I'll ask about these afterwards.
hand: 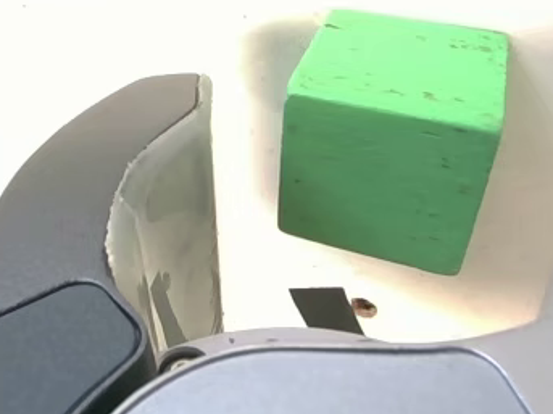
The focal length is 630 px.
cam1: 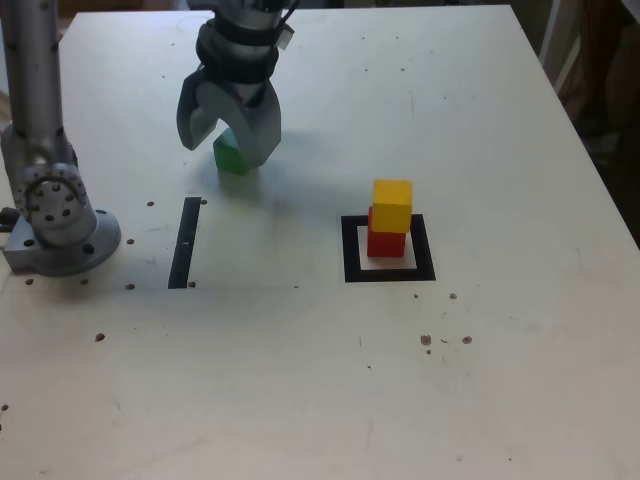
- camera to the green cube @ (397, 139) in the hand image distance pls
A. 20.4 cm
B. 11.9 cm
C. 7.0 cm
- B
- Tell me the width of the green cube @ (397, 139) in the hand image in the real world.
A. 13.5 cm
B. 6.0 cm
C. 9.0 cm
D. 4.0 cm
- D
